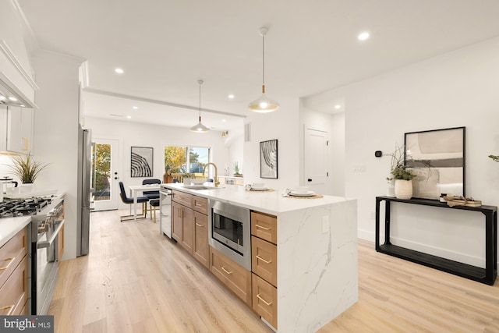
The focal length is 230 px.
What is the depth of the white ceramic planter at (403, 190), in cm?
297.9
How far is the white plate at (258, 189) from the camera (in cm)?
274.1
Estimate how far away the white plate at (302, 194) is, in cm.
212.3
